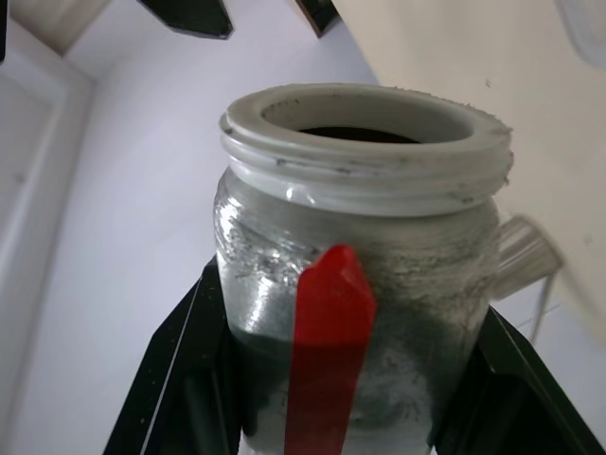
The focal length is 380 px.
1. Range to the surface at (546,372), in cm? A rough figure will do. Number only.
6
2. Check whether the distance from the camera to the surface at (276,373) exceeds 15 cm.
Nope.
3. Measure the straight-line distance from the surface at (546,372) to the surface at (310,351). Give it in cm. A rough figure will do. Number only.
4
4. In this picture, how far from the camera is the surface at (329,347), in cm? A rough figure will do. Number only.
6
